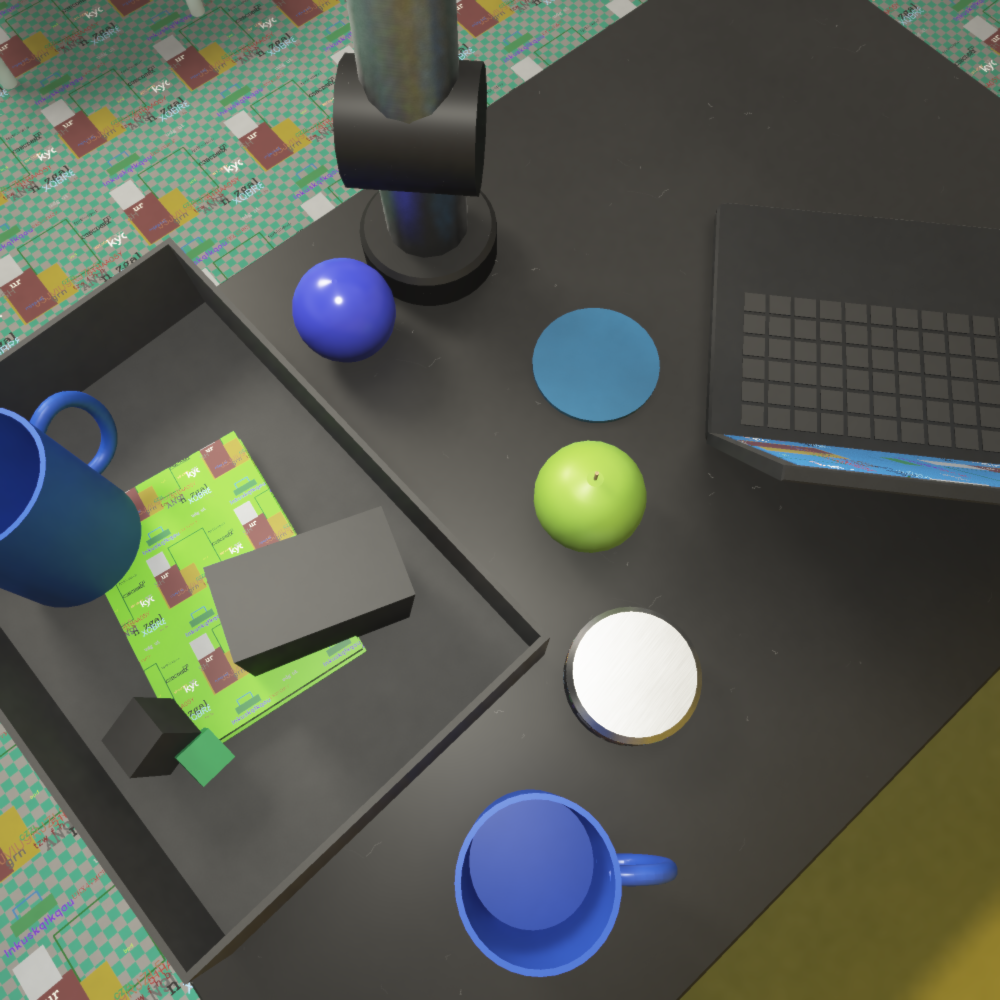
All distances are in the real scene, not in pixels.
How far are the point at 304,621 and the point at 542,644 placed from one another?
5.35 inches

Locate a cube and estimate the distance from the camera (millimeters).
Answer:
(204, 757), 477 millimeters

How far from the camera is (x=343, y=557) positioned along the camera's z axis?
46.1 centimetres

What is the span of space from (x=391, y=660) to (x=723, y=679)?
22.1 centimetres

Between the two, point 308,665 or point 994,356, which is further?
point 994,356

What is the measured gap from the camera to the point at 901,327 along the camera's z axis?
601mm

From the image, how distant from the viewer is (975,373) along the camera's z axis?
1.929 feet

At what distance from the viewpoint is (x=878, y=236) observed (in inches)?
24.70

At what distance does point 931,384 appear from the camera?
584 millimetres

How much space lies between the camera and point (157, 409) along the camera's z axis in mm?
591

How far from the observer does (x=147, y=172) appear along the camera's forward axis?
4.729ft

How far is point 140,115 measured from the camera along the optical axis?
1.48m

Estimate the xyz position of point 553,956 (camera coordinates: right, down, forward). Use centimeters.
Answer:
(2.7, 23.1, 40.4)

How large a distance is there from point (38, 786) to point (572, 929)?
37.67 inches

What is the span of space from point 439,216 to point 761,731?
0.41 meters

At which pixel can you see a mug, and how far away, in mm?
[64, 511], 455 mm

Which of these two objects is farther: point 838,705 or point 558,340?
point 558,340

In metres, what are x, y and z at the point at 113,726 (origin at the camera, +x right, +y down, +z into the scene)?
(-0.229, 0.134, 0.472)

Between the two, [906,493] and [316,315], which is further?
[316,315]
